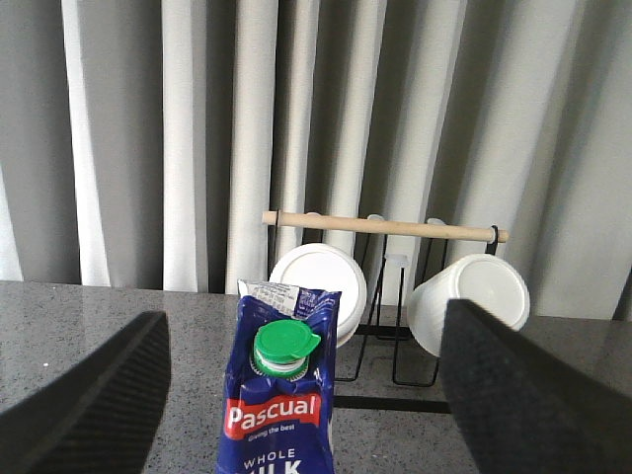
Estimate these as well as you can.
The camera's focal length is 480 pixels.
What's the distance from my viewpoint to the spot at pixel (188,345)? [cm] 55.3 centimetres
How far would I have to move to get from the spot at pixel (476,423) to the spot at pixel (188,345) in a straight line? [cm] 50.4 centimetres
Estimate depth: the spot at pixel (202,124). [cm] 58.6 centimetres
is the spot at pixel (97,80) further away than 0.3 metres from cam yes
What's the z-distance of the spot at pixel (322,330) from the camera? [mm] 267 millimetres
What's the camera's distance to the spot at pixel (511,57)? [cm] 54.9 centimetres
